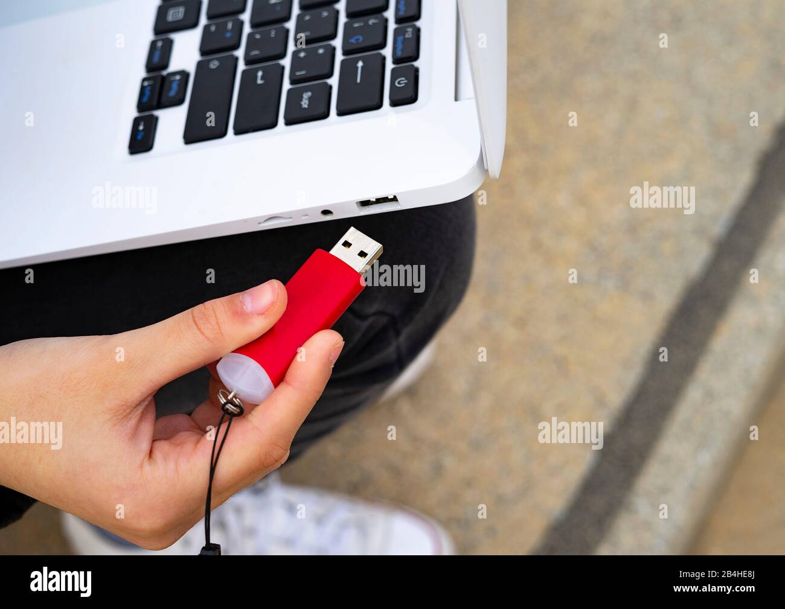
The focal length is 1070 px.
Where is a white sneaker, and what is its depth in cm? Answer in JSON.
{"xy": [289, 526], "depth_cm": 55.2}
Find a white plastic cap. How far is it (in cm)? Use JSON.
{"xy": [245, 378], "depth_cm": 33.8}
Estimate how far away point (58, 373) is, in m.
0.348
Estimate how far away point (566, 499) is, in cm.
56.2
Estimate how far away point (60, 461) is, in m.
0.345
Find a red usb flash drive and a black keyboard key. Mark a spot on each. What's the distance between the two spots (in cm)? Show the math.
Red usb flash drive: pixel (301, 315), depth ~ 34.3 cm
Black keyboard key: pixel (211, 99), depth ~ 37.5 cm
Gap across the image ~ 8.3 cm
Depth gap = 37.5 - 34.3 = 3.2 cm
Total distance = sqrt(gap across the image**2 + depth gap**2) = sqrt(8.3**2 + 3.2**2) = 8.9 cm
